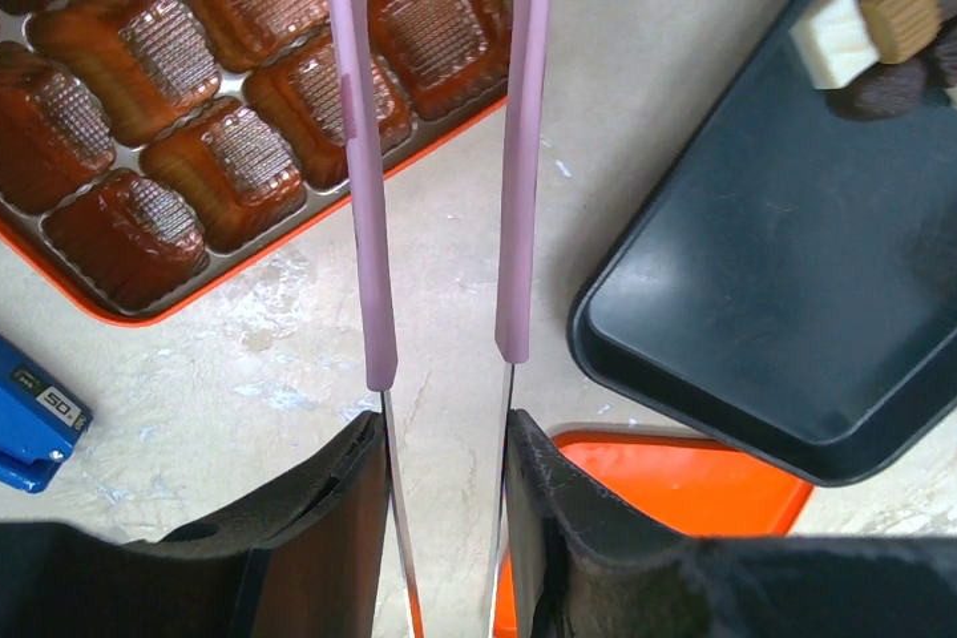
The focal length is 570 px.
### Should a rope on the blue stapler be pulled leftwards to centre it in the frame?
no

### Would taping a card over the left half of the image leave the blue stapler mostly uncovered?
no

